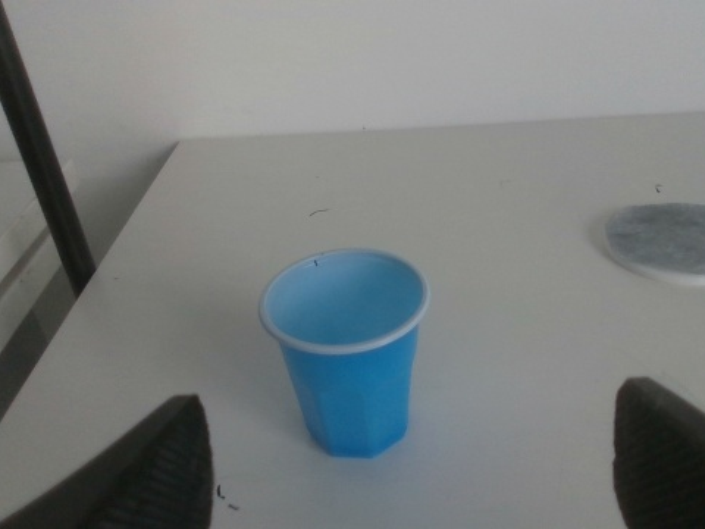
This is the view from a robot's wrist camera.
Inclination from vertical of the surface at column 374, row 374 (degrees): 8 degrees
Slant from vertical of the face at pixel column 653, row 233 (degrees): 89 degrees
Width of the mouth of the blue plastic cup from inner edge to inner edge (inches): 2.5 inches
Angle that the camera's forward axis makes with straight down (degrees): 57 degrees
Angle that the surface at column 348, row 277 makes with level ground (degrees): 89 degrees
